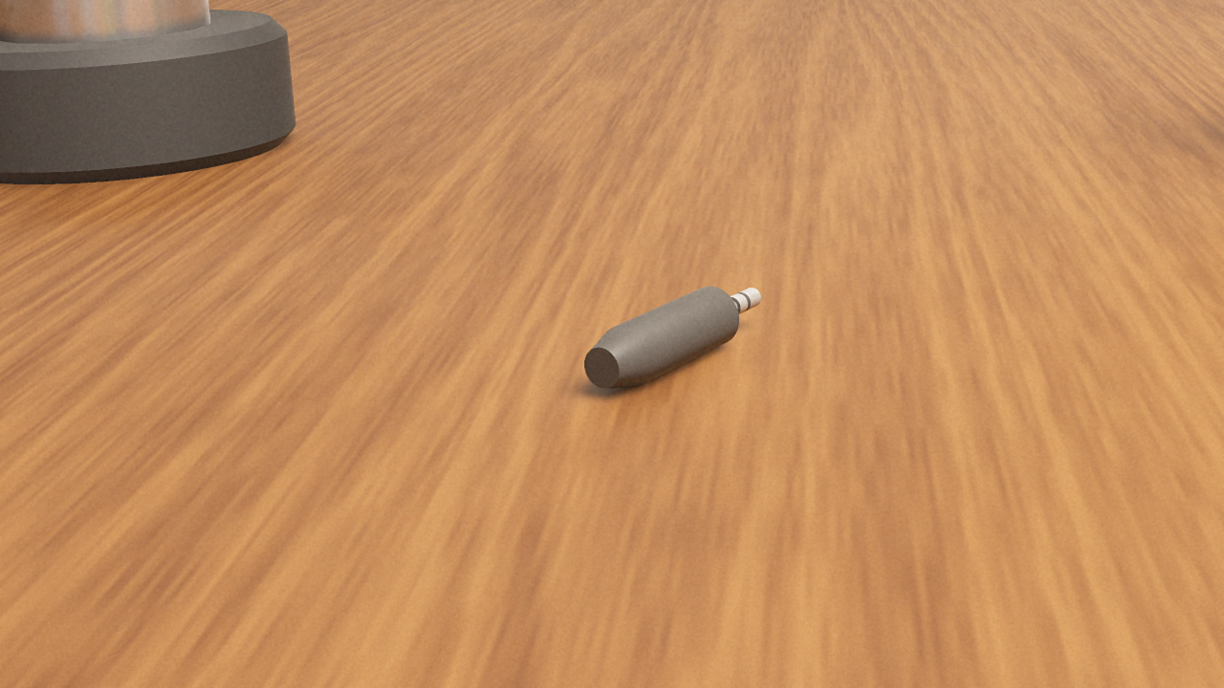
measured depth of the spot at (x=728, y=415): 29.7 centimeters
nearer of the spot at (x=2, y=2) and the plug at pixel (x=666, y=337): the plug at pixel (x=666, y=337)
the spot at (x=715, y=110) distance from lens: 57.3 centimeters
